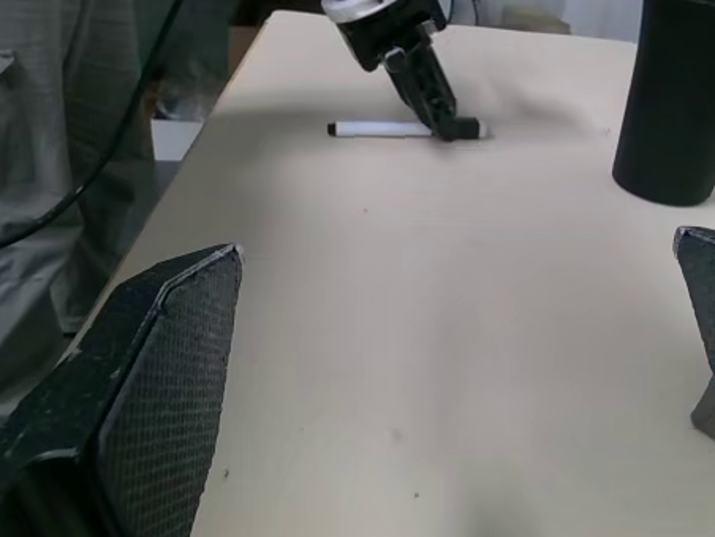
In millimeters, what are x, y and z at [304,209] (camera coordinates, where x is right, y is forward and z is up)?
(-27, 328, 31)

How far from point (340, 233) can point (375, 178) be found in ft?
0.217

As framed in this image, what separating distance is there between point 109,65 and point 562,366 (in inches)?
31.37

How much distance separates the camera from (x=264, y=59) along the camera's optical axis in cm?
56.6

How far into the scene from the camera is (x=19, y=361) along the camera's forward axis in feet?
2.766

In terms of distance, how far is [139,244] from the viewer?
0.296m

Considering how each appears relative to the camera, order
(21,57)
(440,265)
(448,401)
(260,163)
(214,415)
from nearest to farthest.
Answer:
(214,415) → (448,401) → (440,265) → (260,163) → (21,57)

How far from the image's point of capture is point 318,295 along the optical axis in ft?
0.876

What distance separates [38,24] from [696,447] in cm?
74.4

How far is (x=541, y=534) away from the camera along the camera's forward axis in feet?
0.587

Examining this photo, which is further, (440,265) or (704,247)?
(440,265)

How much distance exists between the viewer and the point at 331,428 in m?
0.208

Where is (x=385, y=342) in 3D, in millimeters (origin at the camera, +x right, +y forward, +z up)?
(11, 244, -28)

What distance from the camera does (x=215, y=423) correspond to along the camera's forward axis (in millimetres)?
87

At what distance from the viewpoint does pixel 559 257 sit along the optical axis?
30.2 cm

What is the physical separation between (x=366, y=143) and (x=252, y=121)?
0.083 meters

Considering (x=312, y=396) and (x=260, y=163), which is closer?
(x=312, y=396)

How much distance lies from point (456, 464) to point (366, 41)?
264 millimetres

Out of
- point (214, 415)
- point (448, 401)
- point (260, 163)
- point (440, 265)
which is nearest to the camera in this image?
point (214, 415)

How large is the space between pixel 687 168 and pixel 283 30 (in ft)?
1.553

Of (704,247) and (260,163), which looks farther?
(260,163)

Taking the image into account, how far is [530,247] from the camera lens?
1.009 ft

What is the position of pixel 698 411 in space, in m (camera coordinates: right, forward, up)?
(0.116, 0.209, -0.049)
